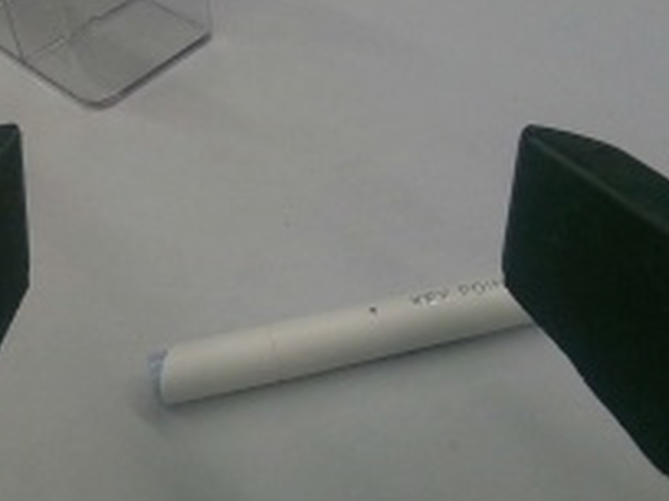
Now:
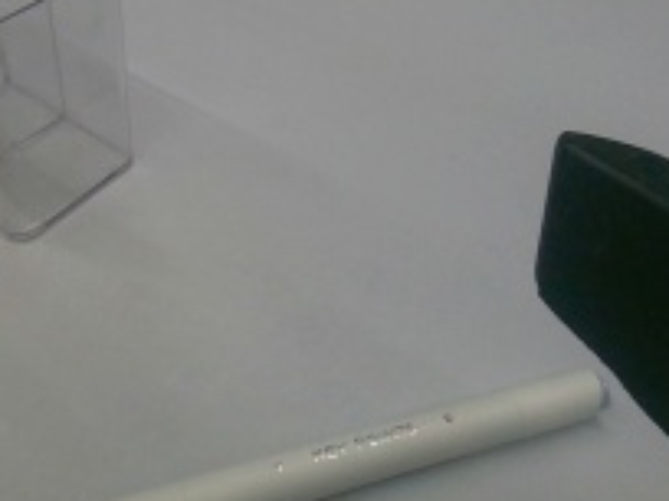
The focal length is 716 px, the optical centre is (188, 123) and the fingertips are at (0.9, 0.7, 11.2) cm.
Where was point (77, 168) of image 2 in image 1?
[153, 42]
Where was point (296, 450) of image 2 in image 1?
[390, 297]
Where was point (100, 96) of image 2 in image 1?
out of view
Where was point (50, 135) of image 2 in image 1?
[126, 12]
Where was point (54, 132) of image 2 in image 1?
[130, 9]
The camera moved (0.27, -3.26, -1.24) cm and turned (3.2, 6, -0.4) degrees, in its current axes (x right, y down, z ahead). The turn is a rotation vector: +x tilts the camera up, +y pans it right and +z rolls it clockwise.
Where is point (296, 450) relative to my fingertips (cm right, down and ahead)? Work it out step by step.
Match in image 1: (390, 297)
Lens distortion: small
Corrected for the turn = (390, 297) rotated by (-3.2, -6, 0.4) degrees = (312, 336)
Parallax in y = 336 - 450 = -114 px
Pixels from centre = 336 - 123 = 213 px
Depth = (focal length · move down - pixels from centre · move ahead) / parallax = (716 · (-3.26) - 213 · (-1.24)) / (-114) = (-2334.16 - (-264.12)) / (-114) = -2070.04 / (-114) = 18.2 cm
Right of the camera = (x - centre x) · depth / focal length = (296 - 188) · 18.2 / 716 = 2.7 cm
Down from the camera = (y - centre y) · depth / focal length = (450 - 123) · 18.2 / 716 = 8.3 cm
Offset = (right, down, depth) - fingertips = (2.7, 8.3, 18.2) - (0.9, 0.7, 11.2) = (1.8, 7.6, 7.0) cm
Between the fingers? no
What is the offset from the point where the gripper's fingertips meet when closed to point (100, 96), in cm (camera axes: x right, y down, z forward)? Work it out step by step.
Match in image 1: out of view, so can't triangulate
Depth by eye ≈ 24.7 cm
Right of the camera = (x - centre x) · depth / focal length = (100 - 188) · 24.7 / 716 = -3.0 cm
Down from the camera = (y - centre y) · depth / focal length = (96 - 123) · 24.7 / 716 = -0.9 cm
Offset = (right, down, depth) - fingertips = (-3.0, -0.9, 24.7) - (0.9, 0.7, 11.2) = (-3.9, -1.6, 13.5) cm
Between the fingers? no
